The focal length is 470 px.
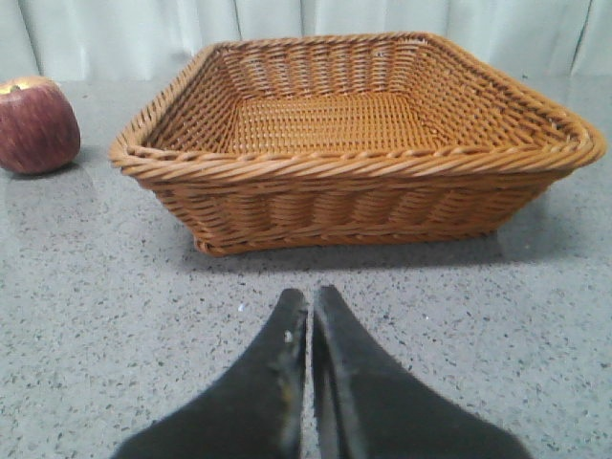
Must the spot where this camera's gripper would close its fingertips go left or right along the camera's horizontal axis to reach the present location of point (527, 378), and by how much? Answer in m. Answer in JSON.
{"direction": "right", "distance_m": 0.086}

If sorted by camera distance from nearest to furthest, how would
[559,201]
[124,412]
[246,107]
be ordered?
1. [124,412]
2. [559,201]
3. [246,107]

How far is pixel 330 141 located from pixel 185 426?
0.339 m

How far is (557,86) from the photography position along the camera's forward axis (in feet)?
1.856

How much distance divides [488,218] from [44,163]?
31.3 centimetres

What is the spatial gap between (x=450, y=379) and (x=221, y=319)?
102 millimetres

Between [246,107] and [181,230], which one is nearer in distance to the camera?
[181,230]

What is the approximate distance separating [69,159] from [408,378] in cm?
36.8

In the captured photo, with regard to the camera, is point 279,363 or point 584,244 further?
point 584,244

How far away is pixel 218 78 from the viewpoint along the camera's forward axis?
45.1cm

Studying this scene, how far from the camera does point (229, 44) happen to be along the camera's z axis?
486 millimetres

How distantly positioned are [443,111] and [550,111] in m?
0.130

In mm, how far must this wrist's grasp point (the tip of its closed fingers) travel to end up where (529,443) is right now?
99

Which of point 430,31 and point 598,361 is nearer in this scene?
point 598,361

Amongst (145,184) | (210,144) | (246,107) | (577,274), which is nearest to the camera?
(145,184)

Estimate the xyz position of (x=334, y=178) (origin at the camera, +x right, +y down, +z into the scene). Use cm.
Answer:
(1.2, -1.4, 21.2)

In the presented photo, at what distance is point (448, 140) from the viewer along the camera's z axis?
363 mm

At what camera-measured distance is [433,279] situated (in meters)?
0.241

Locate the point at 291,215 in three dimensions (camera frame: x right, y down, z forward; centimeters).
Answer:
(-0.8, 0.3, 24.1)

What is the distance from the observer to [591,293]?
0.229m

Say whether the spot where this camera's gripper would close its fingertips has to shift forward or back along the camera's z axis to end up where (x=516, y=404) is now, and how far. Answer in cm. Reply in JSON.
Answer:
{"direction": "forward", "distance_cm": 5.8}

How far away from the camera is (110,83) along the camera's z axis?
632 millimetres

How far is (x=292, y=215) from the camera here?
0.241m

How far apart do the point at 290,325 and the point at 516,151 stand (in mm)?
164

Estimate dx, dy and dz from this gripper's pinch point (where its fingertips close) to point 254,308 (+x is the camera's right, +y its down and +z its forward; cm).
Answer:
(-2.4, 1.4, 10.8)

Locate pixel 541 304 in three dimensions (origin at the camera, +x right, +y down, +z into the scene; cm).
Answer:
(11.0, 4.4, 22.2)

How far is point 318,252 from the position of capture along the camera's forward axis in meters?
0.264
